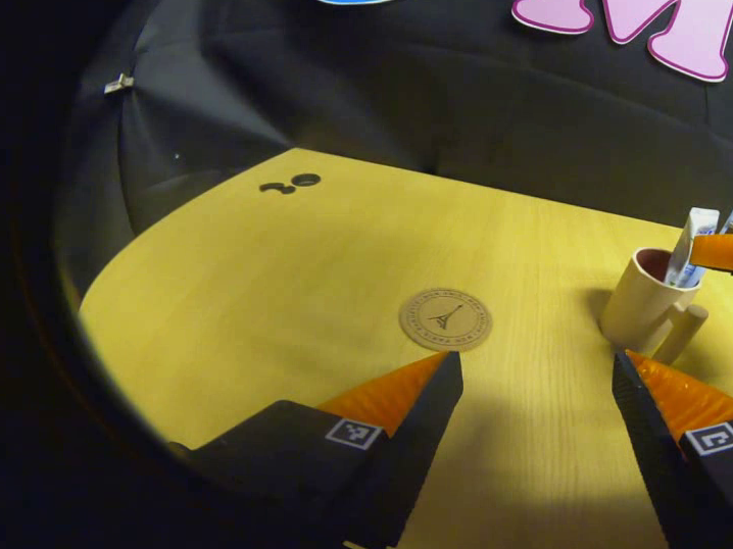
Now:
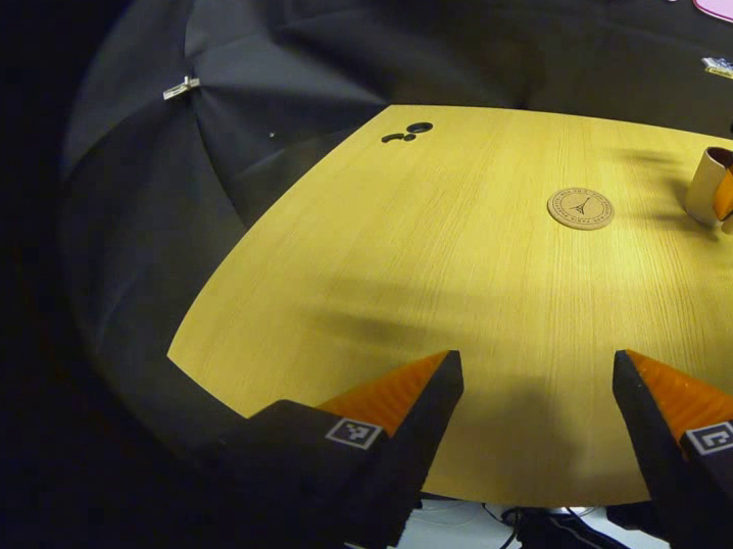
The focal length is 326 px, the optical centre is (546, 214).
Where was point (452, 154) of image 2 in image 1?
[321, 218]
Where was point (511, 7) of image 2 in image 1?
[427, 43]
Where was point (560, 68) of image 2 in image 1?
[474, 125]
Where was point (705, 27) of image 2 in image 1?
[660, 81]
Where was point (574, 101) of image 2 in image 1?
[487, 167]
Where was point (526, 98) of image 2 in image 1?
[432, 158]
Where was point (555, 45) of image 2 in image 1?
[471, 95]
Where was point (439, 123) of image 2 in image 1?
[328, 178]
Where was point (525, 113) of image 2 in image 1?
[428, 176]
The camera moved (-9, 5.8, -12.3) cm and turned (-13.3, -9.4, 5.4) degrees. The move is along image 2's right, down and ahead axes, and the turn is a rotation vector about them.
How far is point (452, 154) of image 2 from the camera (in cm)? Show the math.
Same point in image 1: (321, 218)
Lens distortion: too large to triangulate
Estimated depth: about 53.0 cm
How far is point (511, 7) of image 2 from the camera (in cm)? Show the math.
Same point in image 1: (427, 43)
Lens distortion: too large to triangulate
Estimated depth: about 49.7 cm
